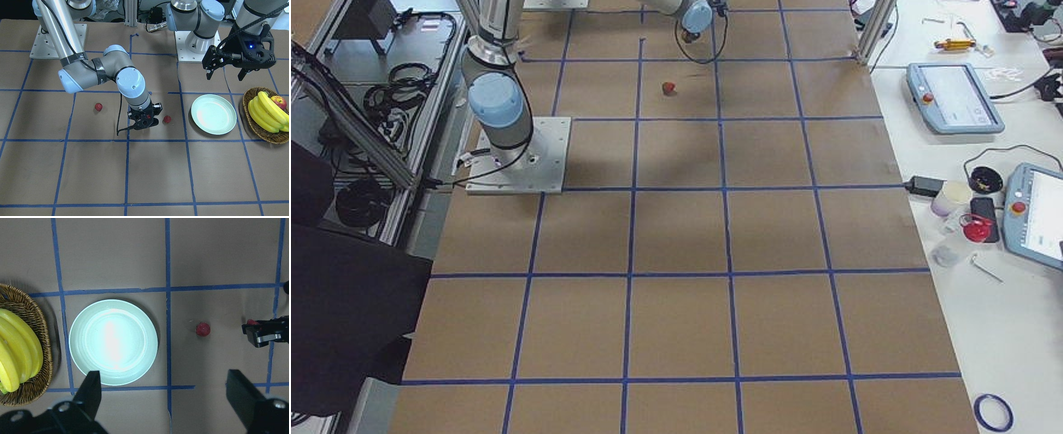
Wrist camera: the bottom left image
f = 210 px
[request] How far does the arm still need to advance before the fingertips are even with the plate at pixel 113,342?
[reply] 31.6 cm ahead.
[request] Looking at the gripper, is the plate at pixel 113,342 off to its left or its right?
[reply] Left, judging by the image.
